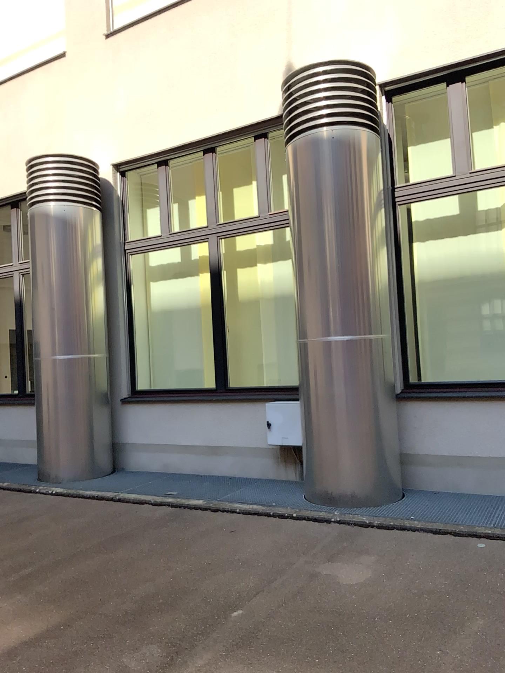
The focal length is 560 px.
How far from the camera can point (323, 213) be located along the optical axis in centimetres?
441

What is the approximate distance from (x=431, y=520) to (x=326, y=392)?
1.18 meters

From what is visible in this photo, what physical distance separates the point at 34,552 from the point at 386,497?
8.79 feet

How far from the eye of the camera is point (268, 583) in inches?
123

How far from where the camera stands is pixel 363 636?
251cm

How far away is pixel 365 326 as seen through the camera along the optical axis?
4492 millimetres

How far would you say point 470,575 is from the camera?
306 centimetres

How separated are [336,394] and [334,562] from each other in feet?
4.46

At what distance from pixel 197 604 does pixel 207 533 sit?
109cm

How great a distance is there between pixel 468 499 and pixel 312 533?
1359mm

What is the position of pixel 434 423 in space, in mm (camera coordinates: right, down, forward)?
(1563, 769, 4867)

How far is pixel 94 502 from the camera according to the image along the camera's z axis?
16.3ft

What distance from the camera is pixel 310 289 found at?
174 inches

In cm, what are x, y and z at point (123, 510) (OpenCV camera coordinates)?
(-109, 147, 472)

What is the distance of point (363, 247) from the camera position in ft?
14.7

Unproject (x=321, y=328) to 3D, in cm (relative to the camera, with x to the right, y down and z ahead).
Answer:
(53, -5, 439)

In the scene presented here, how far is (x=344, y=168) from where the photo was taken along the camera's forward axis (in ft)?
14.6

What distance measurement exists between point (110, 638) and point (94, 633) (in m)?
0.11
